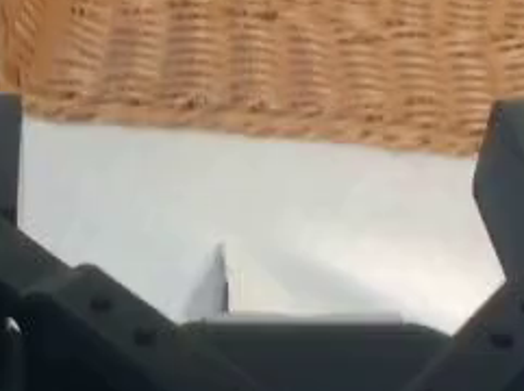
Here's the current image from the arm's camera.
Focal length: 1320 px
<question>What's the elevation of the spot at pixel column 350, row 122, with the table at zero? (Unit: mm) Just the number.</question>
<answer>48</answer>
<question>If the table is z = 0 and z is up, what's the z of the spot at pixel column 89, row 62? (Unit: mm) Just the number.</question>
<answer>30</answer>
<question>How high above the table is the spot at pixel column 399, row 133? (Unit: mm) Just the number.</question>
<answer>50</answer>
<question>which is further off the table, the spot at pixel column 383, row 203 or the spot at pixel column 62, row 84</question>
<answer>spot at pixel column 62, row 84</answer>
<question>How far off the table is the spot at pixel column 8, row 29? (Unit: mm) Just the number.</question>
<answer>49</answer>
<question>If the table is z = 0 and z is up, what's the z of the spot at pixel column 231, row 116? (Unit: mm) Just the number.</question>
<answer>51</answer>
